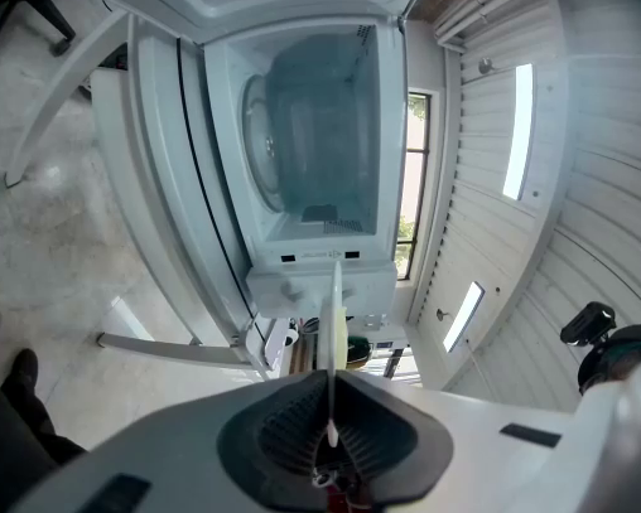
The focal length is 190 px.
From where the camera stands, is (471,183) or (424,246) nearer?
(471,183)

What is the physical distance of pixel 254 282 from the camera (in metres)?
0.32

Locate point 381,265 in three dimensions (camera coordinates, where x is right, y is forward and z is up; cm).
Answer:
(9.4, 28.3, -1.3)

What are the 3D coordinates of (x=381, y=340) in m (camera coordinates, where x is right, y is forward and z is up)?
(1.169, 3.306, -1.611)

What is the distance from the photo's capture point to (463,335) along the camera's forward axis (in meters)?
1.96

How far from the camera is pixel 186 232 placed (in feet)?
0.75

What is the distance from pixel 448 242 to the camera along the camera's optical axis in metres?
2.64

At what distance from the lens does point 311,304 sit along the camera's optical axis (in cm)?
32.8

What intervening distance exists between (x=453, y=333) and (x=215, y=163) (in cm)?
246.9

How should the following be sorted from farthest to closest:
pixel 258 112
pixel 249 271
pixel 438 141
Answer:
1. pixel 438 141
2. pixel 249 271
3. pixel 258 112

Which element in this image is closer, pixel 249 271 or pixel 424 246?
pixel 249 271

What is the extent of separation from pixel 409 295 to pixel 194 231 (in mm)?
3637

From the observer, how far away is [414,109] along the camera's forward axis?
223.7 cm

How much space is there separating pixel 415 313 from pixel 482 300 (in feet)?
5.80

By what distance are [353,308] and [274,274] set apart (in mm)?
148

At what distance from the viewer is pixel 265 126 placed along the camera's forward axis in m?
0.28

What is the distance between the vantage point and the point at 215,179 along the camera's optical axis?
0.26 metres

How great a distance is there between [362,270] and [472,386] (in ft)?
8.78

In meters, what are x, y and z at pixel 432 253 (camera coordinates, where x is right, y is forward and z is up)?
(1.877, 2.926, 0.072)

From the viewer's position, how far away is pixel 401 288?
3.27 m

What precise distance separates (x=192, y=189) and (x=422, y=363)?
353.2 centimetres

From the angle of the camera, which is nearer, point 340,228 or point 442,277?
point 340,228

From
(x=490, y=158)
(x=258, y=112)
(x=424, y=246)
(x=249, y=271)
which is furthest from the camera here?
(x=424, y=246)
